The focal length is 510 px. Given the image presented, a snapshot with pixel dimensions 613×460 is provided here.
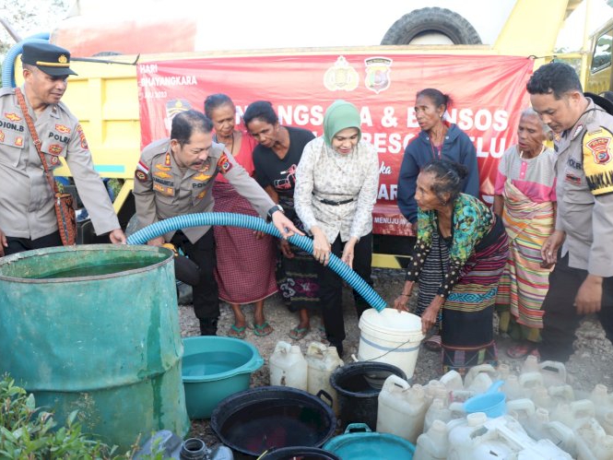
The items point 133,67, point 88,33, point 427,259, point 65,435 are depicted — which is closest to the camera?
point 65,435

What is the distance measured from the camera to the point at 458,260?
2837 mm

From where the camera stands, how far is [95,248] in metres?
2.31

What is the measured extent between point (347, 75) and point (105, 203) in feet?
6.86

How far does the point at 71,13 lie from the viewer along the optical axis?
19.5 ft

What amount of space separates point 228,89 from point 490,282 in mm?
2557

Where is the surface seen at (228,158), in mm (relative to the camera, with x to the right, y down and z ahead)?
(-487, -447, 3148)

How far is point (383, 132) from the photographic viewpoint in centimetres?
398

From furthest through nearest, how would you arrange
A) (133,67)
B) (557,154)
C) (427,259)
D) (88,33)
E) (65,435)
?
1. (88,33)
2. (133,67)
3. (427,259)
4. (557,154)
5. (65,435)

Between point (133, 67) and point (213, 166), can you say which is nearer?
point (213, 166)

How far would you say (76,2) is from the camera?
595 centimetres

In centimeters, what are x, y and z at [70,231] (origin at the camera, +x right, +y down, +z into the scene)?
(-142, 1, 303)

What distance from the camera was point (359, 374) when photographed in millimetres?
2804

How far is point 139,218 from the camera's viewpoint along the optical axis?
328cm

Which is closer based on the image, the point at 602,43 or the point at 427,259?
the point at 427,259

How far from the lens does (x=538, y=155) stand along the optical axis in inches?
133

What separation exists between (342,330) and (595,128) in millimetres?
1913

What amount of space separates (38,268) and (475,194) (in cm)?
275

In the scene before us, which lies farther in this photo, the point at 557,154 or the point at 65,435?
the point at 557,154

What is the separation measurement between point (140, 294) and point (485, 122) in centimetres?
291

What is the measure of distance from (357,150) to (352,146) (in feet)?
0.44

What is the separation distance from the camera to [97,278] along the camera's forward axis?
179 cm

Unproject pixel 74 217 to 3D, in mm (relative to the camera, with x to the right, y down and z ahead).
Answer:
(-1414, -79, 3066)
